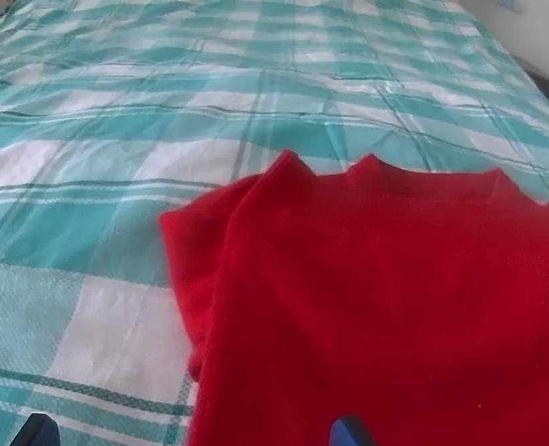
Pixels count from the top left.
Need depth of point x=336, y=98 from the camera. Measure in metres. 0.541 m, roughly.
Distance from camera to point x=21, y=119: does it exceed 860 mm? nope
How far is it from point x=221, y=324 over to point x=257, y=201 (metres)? Best guess: 0.104 m.
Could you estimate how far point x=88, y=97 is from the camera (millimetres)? The depth is 500 mm.
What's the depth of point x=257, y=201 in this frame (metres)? About 0.279 m from the camera.
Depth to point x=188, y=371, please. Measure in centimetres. 20.5 cm.
